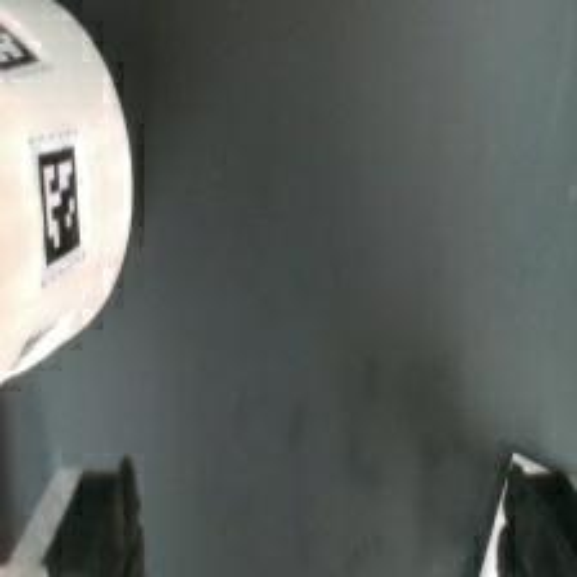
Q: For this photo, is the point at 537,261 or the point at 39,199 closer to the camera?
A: point at 39,199
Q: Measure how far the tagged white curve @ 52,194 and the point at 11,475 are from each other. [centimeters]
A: 11.4
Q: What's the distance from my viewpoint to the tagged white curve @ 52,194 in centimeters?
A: 13.2
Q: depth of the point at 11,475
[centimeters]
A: 20.0
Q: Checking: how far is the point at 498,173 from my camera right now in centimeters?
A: 20.2
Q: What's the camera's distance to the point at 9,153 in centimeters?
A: 11.5
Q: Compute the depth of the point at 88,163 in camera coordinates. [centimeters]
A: 15.2
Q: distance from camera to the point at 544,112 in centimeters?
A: 20.0
